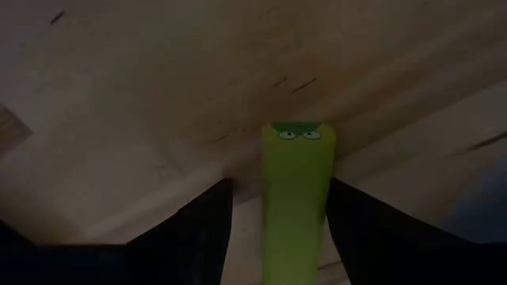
Q: how far are the fingertips from the yellow-green block at 295,207?
15mm
